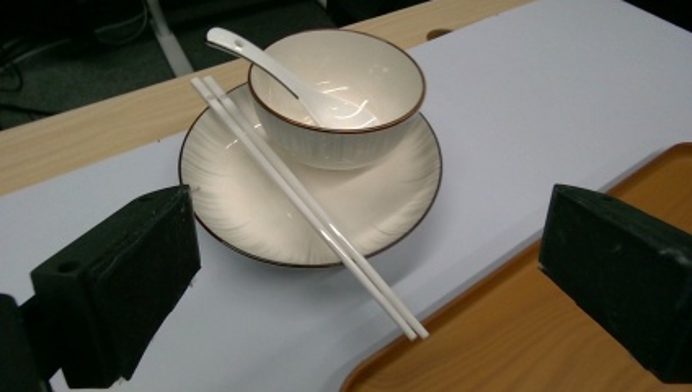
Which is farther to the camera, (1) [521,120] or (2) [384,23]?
(2) [384,23]

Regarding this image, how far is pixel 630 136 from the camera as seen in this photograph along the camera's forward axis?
316mm

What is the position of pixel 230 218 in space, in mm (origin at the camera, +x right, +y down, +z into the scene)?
(-76, 14, 234)

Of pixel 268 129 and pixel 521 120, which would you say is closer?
pixel 268 129

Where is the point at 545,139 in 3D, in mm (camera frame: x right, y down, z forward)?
(174, -49, 307)

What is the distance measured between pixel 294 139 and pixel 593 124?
11.07 inches

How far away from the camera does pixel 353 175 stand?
264 millimetres

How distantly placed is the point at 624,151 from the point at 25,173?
50.4 cm

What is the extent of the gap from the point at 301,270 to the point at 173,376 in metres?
0.089

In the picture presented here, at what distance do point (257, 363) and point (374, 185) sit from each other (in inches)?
5.45

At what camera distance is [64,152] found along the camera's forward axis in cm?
30.2

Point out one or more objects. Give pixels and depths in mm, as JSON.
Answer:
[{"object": "white ceramic spoon", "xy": [270, 69], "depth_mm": 233}]

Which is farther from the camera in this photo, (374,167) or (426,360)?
(374,167)

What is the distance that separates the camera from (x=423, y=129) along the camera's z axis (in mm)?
264

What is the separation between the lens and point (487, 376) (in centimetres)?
19.3

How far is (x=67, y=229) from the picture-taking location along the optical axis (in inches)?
9.35

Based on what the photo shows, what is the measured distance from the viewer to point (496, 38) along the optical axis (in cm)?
39.5

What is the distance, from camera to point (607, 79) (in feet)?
1.198
